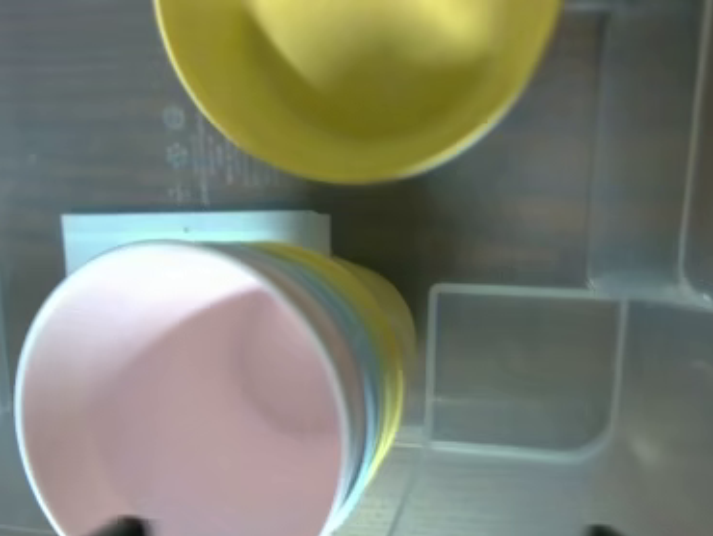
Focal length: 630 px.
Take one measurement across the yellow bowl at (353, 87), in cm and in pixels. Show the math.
Physical span: about 9.9 cm
Opposite edges: (189, 91), (521, 91)
Apparent span = 521 - 189 = 332 px
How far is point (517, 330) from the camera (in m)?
0.25
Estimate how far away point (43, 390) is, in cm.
13.0
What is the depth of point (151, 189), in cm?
26.8
